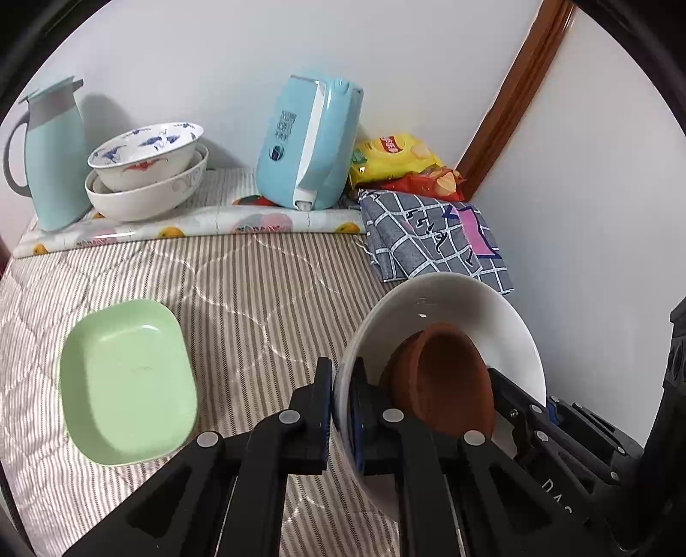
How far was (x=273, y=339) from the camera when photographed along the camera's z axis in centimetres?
26.0

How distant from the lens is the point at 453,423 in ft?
0.388

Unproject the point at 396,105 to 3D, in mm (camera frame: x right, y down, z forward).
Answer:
(114, -377, 406)

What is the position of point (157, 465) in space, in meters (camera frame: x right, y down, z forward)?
(-0.156, 0.143, 0.151)

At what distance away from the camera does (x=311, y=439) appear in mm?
72

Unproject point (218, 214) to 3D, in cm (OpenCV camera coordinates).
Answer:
(-15.5, -10.8, 30.4)

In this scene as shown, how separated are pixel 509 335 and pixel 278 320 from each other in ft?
0.714

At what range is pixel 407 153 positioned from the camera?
0.405 m

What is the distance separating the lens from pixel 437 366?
0.124 m

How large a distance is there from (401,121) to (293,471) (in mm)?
576

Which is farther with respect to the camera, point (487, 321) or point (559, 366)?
point (559, 366)

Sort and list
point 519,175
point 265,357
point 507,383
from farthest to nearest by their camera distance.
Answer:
1. point 519,175
2. point 265,357
3. point 507,383

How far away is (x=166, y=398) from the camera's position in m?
0.182

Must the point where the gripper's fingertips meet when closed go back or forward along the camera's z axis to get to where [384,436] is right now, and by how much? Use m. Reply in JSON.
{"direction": "back", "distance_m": 0.057}

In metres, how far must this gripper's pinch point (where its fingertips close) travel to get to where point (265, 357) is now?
0.139

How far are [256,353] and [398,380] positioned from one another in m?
0.178

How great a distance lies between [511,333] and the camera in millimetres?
129

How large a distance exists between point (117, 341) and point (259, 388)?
15.2 cm

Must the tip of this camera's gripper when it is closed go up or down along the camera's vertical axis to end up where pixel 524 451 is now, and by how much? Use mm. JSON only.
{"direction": "down", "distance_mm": 28}

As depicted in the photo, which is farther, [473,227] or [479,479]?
[473,227]

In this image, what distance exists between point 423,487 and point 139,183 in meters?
0.361

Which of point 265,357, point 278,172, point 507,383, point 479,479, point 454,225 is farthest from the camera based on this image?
point 454,225

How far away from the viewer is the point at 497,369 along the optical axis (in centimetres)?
13.7

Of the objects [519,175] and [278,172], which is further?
[519,175]

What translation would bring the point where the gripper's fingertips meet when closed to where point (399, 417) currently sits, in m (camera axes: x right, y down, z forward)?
(0.020, 0.003, -0.054)

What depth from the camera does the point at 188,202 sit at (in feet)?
1.094

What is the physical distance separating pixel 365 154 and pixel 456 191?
0.558 ft
